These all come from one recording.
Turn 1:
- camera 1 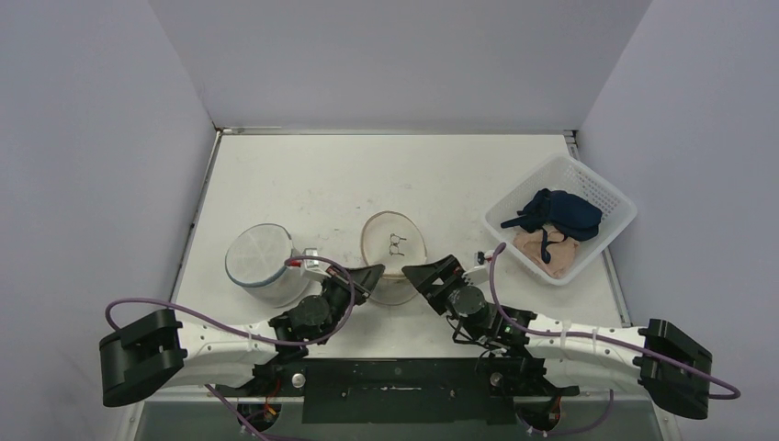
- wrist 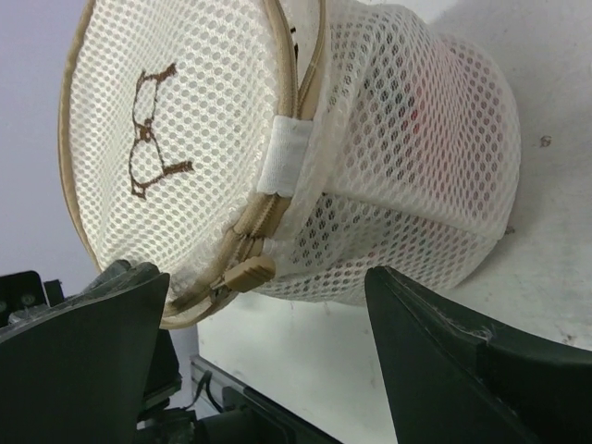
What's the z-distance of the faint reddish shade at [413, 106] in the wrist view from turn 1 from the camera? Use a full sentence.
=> The depth at the faint reddish shade at [413, 106] in the wrist view from turn 1 is 140 mm.
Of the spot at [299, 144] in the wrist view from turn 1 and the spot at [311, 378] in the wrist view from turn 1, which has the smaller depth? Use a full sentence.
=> In the comparison between the spot at [299, 144] in the wrist view from turn 1 and the spot at [311, 378] in the wrist view from turn 1, the closer to the camera is the spot at [299, 144] in the wrist view from turn 1.
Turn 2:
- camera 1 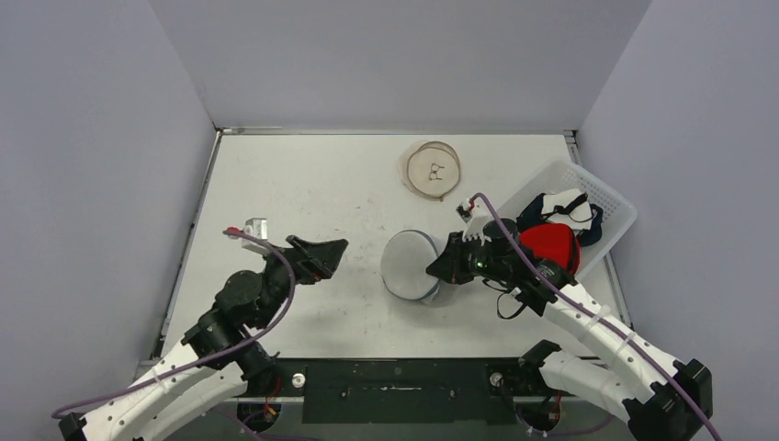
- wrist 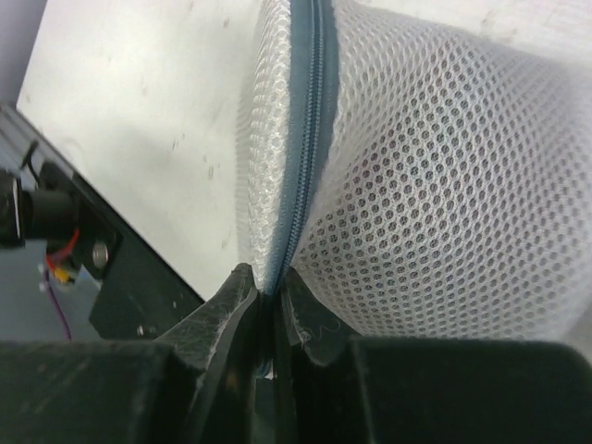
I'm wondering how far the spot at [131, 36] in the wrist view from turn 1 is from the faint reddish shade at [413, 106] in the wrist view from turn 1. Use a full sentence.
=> A straight line from the faint reddish shade at [413, 106] in the wrist view from turn 1 to the spot at [131, 36] in the wrist view from turn 1 would be 119 mm long.
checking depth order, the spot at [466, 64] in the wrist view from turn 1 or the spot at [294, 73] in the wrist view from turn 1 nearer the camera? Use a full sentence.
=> Of the spot at [466, 64] in the wrist view from turn 1 and the spot at [294, 73] in the wrist view from turn 1, nearest the camera position is the spot at [294, 73] in the wrist view from turn 1.
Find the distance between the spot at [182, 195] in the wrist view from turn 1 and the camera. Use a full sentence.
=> The camera sees the spot at [182, 195] in the wrist view from turn 1 at a depth of 150 mm.
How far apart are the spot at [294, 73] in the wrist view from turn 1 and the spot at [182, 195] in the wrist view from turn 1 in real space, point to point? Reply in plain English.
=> Straight-line distance, the spot at [294, 73] in the wrist view from turn 1 to the spot at [182, 195] in the wrist view from turn 1: 64 mm.
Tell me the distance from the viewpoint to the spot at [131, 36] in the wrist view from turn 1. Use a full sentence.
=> The spot at [131, 36] in the wrist view from turn 1 appears at a camera distance of 164 mm.
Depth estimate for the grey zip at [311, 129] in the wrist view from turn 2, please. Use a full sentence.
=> Along the camera's viewing axis, the grey zip at [311, 129] in the wrist view from turn 2 is 109 mm out.
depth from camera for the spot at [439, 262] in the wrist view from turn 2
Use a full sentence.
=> Measured from the camera, the spot at [439, 262] in the wrist view from turn 2 is 141 mm away.
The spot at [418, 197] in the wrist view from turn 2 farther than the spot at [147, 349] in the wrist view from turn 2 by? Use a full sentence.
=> Taking the spot at [147, 349] in the wrist view from turn 2 as the reference, the spot at [418, 197] in the wrist view from turn 2 is farther away by 101 mm.
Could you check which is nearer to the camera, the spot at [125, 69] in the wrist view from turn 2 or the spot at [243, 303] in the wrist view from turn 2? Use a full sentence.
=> Of the spot at [125, 69] in the wrist view from turn 2 and the spot at [243, 303] in the wrist view from turn 2, the lower depth value goes to the spot at [243, 303] in the wrist view from turn 2.
